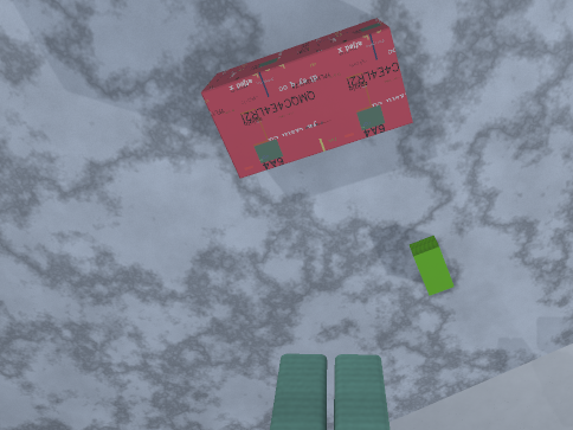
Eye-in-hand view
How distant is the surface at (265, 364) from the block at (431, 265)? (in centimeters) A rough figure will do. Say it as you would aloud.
eighteen centimetres
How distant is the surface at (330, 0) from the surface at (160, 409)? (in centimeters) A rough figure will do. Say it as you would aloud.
forty centimetres
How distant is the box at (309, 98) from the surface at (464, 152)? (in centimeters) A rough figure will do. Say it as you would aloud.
fourteen centimetres
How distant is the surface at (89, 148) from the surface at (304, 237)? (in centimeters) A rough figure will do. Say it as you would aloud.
seventeen centimetres
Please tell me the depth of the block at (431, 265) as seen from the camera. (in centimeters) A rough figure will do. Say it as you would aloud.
thirty-seven centimetres
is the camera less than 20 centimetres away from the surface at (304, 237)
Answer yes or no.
no
